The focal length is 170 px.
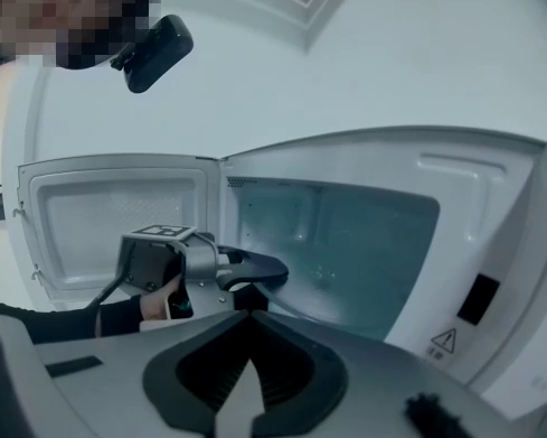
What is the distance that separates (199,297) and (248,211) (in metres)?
0.236

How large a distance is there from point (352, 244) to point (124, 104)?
711mm

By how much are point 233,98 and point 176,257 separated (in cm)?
54.8

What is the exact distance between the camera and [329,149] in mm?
109

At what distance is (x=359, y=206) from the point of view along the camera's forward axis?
35.9 cm

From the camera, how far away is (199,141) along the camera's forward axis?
0.460 m

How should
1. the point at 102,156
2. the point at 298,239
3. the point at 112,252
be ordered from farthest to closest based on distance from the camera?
the point at 298,239 > the point at 112,252 > the point at 102,156

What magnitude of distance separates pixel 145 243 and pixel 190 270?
64mm

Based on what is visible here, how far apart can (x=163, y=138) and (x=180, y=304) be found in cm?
48.5

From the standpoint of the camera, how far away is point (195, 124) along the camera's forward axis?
44.2cm

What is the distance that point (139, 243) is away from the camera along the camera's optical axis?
0.137 m

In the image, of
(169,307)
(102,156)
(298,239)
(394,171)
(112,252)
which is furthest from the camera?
(298,239)

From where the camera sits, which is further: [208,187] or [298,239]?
[298,239]

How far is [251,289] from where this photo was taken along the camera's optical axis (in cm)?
18.1

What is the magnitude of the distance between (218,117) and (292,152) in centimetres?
46.7

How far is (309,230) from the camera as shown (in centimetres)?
44.0

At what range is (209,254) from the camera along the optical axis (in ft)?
0.446

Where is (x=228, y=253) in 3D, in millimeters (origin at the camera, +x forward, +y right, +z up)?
(182, -50, -39)

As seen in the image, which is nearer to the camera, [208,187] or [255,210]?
[208,187]

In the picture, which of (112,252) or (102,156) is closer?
(102,156)

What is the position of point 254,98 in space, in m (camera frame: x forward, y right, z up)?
(0.516, -0.056, 0.420)

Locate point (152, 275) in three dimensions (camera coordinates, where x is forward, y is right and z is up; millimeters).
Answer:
(151, -131, -61)

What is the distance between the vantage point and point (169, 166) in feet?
0.732
